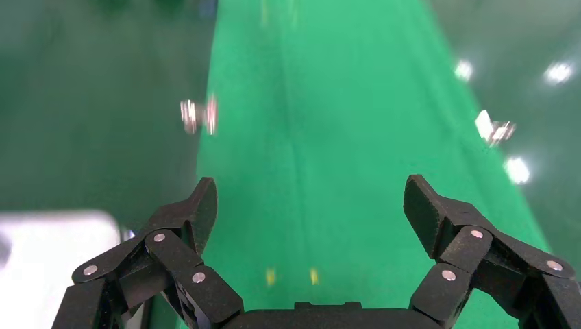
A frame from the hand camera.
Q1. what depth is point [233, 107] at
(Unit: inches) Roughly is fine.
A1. 22 in

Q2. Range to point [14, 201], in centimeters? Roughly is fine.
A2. 50 cm

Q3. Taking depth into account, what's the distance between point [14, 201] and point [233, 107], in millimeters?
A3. 402 mm

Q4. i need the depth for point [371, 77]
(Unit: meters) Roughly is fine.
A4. 0.64 m

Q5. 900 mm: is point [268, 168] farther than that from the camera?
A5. no

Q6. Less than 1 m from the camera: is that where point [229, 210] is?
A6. yes

